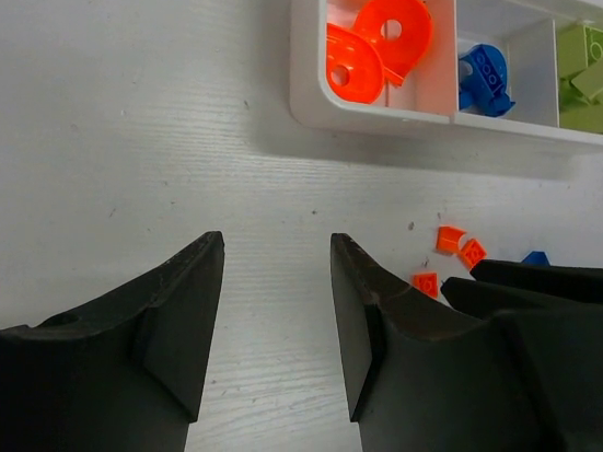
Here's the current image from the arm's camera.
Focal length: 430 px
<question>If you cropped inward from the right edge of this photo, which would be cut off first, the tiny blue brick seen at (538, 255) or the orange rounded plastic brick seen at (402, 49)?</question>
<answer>the tiny blue brick</answer>
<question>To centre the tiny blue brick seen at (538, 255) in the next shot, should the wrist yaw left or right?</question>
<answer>right</answer>
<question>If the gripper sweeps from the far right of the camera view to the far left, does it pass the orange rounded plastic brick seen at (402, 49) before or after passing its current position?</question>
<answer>before</answer>
